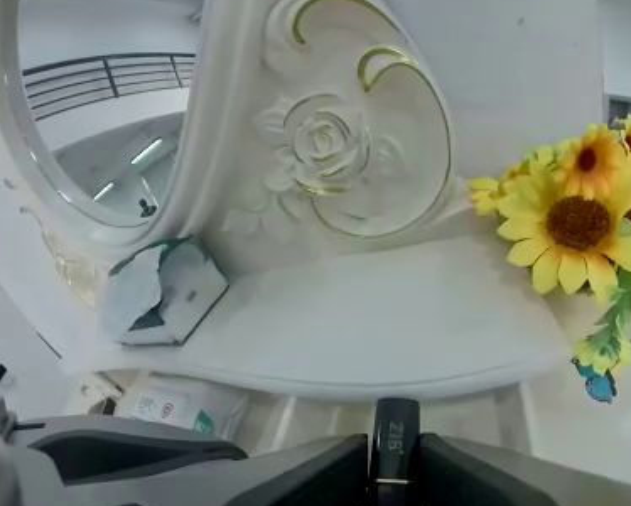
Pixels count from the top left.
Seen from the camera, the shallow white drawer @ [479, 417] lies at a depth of 12.2 cm.
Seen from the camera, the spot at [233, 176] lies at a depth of 22.7 cm.
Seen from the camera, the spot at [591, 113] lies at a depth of 13.0 cm.
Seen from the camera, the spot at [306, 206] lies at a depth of 22.0 cm.
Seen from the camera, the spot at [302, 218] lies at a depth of 22.8 cm.
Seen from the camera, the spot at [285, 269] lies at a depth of 26.0 cm.
